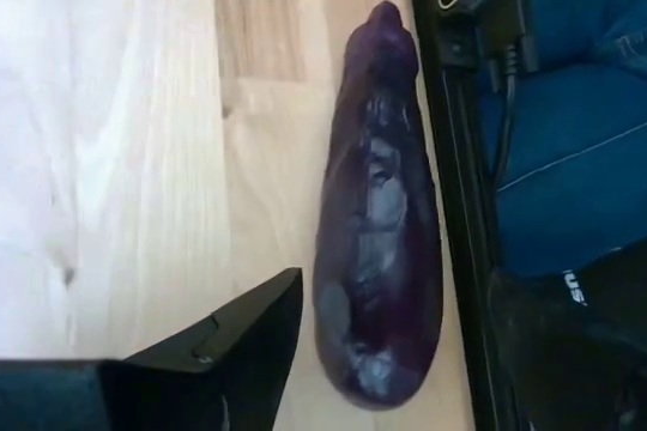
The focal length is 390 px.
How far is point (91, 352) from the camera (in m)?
0.119
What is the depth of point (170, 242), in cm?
13.2
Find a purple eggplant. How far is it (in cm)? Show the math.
Location: (379, 228)
Opposite edges: (321, 205), (435, 205)
Size in the image = 435 - 321 = 114 px
Actual size ≈ 4.1 cm
Distance from the camera = focal length × actual size / size in the image = 390 × 4.1 / 114 = 14.0 cm
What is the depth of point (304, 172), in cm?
15.3
